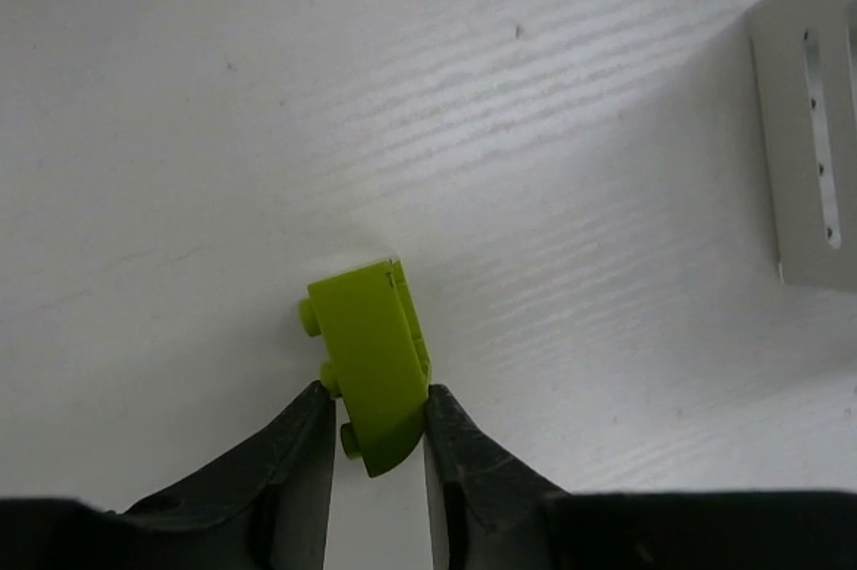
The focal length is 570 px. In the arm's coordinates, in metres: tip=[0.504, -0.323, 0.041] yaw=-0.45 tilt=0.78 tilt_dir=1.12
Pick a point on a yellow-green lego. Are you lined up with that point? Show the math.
Yellow-green lego: pixel (361, 309)
Going straight down, the gripper lands at: (378, 393)
Offset right in the picture ≈ -0.002 m
Offset up in the picture ≈ 0.023 m
Picture right, in the arm's axes = (cos(yaw), sin(yaw)) = (cos(-0.45), sin(-0.45)) = (0.900, -0.435)
Picture up, in the arm's axes = (-sin(yaw), cos(yaw)) = (0.435, 0.900)
Move = offset right × picture right + offset up × picture up = -0.002 × (0.900, -0.435) + 0.023 × (0.435, 0.900) = (0.008, 0.022) m
Target = tip + move = (0.504, -0.323) + (0.008, 0.022) = (0.512, -0.301) m
Distance to move = √(0.008² + 0.022²) = 0.023 m
Lined up (within 0.02 m)? 0.023 ≥ 0.02, so no
